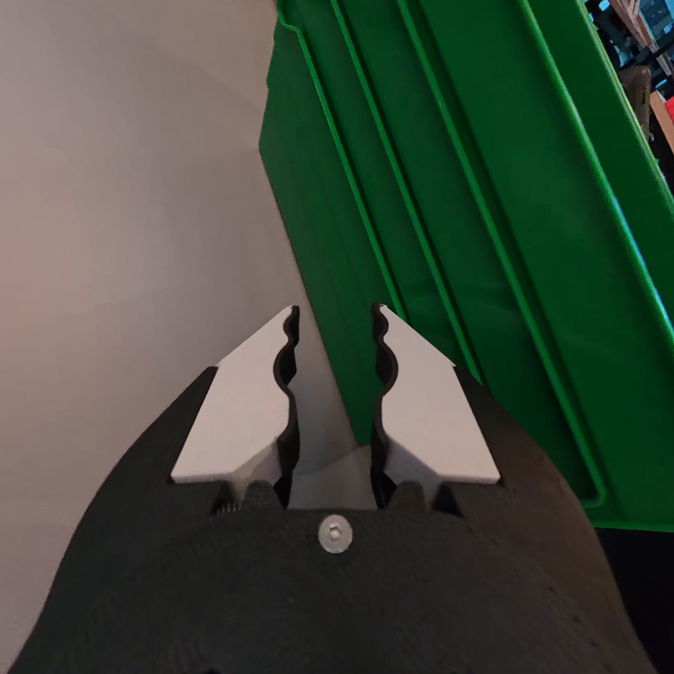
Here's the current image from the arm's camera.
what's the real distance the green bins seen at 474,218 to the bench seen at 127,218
0.204 meters.
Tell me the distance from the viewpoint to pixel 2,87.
0.166 meters.
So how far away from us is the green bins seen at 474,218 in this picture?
0.110 meters.
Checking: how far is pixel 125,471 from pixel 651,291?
0.143 meters.
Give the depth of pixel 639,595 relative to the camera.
0.290 meters.
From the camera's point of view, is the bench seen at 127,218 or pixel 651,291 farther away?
The bench seen at 127,218.
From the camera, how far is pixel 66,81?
0.184 meters.
